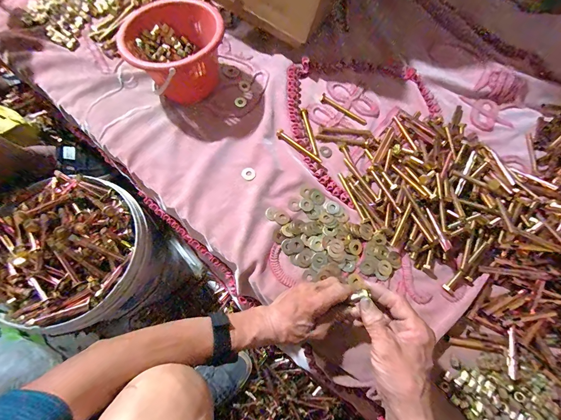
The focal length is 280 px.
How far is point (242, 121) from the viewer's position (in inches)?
21.70

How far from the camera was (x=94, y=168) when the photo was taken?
0.810 meters

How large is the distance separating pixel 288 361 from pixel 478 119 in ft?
2.305

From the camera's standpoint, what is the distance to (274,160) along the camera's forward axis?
513 mm

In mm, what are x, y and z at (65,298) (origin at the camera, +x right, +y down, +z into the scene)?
(-391, 161, 507)

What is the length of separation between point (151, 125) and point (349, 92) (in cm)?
40.7

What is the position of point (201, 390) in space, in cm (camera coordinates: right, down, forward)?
(-8.5, 19.5, 30.1)

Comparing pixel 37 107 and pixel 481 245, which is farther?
pixel 37 107

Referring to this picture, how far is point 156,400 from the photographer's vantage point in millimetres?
260

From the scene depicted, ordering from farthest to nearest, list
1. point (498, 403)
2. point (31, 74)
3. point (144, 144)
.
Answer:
point (31, 74), point (144, 144), point (498, 403)

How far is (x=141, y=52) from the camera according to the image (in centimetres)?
51.2

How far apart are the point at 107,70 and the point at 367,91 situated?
0.533 meters

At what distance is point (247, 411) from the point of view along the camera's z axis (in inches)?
25.09

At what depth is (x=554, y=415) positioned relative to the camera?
414 millimetres

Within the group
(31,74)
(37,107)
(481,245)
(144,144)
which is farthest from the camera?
(37,107)

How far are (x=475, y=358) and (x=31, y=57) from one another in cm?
99.8

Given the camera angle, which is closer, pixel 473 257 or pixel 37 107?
pixel 473 257

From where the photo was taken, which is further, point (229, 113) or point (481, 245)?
point (229, 113)

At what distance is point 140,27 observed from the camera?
502mm

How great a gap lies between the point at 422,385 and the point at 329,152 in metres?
0.389

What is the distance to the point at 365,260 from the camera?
0.465 m

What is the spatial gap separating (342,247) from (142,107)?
1.518 ft

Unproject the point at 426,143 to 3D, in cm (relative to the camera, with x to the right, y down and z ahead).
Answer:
(28.8, -13.1, 54.9)
